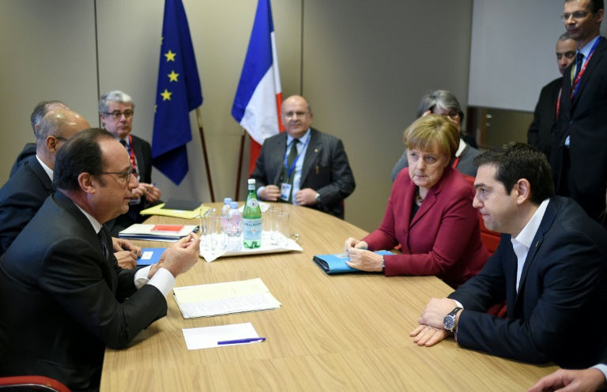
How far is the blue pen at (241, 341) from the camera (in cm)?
185.0
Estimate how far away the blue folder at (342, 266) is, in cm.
256.4
